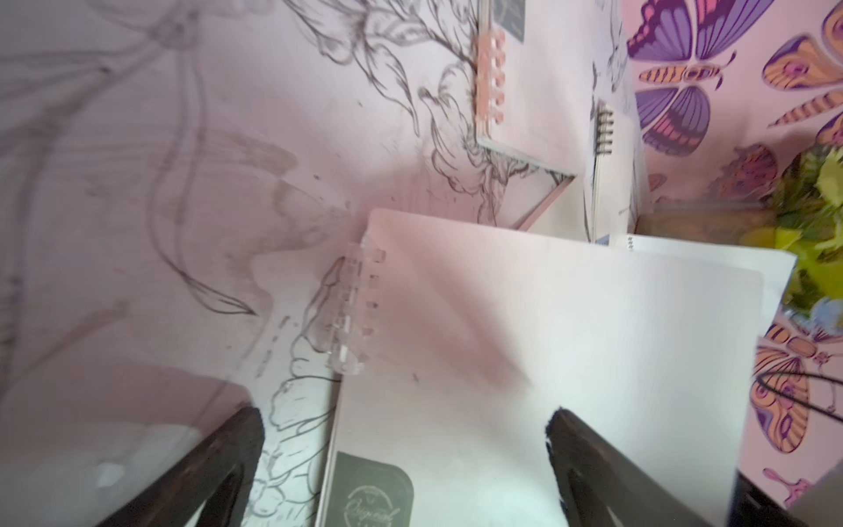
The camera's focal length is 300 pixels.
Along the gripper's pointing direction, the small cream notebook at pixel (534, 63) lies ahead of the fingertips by 0.168m.
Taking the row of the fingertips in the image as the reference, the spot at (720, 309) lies above it.
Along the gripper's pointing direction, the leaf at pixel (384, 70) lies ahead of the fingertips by 0.080m.
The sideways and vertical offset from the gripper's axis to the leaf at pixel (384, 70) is 0.009m left and 0.098m up.
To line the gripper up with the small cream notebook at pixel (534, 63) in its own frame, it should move 0.085m right and 0.108m up.
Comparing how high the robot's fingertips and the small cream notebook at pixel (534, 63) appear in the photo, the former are lower.
